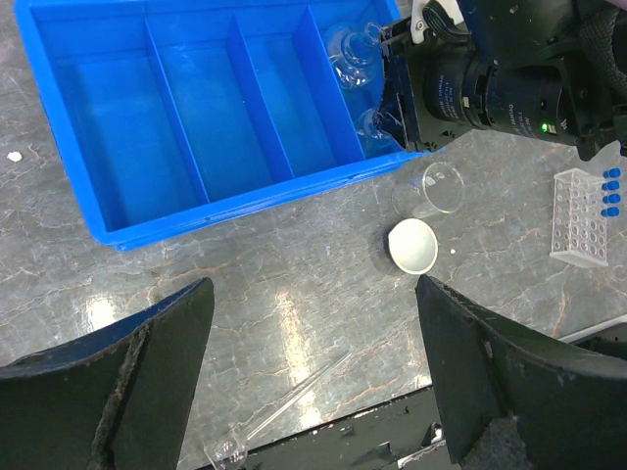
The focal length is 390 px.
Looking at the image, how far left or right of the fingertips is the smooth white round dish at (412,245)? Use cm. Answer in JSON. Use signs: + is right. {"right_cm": 11.4}
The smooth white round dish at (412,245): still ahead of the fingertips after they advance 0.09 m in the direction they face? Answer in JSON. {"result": true}
